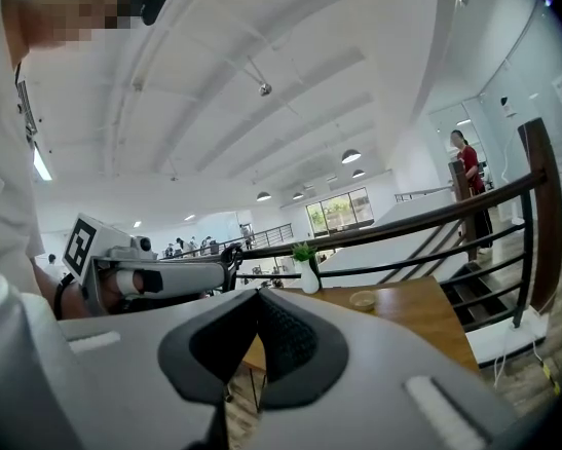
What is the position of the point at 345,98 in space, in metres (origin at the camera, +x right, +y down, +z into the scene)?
(1.772, -3.185, 3.187)

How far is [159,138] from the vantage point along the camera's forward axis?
259.8 cm

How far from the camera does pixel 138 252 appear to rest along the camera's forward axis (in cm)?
14.3

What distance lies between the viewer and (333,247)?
95.8 cm

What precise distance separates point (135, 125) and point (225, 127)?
207.8 cm

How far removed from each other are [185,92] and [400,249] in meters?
4.22

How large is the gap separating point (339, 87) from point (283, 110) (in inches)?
57.63

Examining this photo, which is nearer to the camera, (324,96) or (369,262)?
(369,262)

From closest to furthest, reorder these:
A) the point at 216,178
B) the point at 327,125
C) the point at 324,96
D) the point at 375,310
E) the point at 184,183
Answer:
the point at 375,310 → the point at 324,96 → the point at 327,125 → the point at 184,183 → the point at 216,178

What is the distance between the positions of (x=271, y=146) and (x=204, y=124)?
2.36 m

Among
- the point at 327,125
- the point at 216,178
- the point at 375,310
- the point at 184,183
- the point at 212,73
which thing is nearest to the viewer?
the point at 375,310

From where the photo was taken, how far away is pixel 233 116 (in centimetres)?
299.4

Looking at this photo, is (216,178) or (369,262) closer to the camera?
(369,262)

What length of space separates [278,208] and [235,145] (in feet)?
12.04

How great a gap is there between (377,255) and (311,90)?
352.3cm

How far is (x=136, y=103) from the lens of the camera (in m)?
1.31

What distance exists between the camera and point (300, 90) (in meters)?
2.66

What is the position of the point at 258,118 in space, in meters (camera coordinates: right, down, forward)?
(-0.491, -2.581, 3.263)

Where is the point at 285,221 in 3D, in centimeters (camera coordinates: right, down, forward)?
(19.6, -16.7, 729.8)

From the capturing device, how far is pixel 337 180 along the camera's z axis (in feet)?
22.76

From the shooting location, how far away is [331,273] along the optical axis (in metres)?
1.00

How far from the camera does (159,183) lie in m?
4.08

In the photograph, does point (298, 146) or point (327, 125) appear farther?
point (298, 146)
